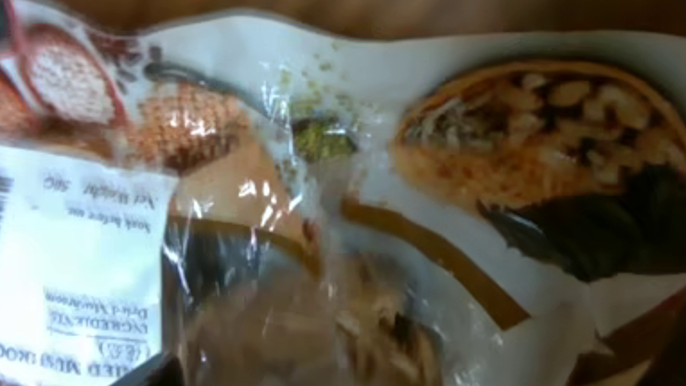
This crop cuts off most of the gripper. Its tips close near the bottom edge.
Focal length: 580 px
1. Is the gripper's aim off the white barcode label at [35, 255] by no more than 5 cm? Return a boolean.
False
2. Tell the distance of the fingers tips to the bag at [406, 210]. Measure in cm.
3.0 cm
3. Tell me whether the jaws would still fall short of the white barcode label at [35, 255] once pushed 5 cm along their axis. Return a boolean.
False
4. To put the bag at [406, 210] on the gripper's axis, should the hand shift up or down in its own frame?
Up
